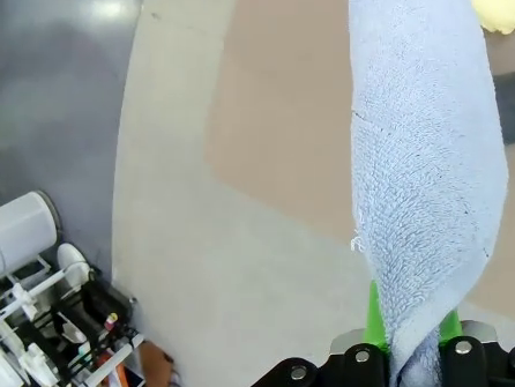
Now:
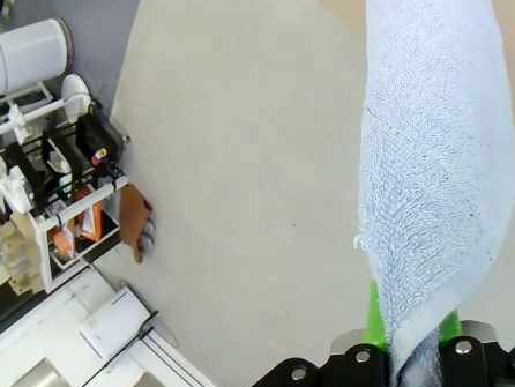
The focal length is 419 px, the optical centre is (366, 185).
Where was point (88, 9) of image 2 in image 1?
[66, 180]
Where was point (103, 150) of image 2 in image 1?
[113, 315]
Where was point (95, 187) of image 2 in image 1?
[114, 350]
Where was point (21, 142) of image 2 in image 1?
[32, 319]
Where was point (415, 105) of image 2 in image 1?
moved
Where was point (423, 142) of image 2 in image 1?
moved
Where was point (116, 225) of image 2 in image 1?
[141, 379]
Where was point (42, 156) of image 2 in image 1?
[55, 328]
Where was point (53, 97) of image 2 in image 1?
[51, 266]
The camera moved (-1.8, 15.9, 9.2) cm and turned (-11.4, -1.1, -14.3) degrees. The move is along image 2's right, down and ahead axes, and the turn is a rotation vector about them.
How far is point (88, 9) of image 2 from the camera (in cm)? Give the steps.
Same point in image 1: (66, 180)
Lens distortion: too large to triangulate
Depth ≈ 193.3 cm
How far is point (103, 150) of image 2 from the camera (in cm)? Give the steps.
Same point in image 1: (113, 315)
Lens distortion: too large to triangulate
Depth ≈ 213.0 cm
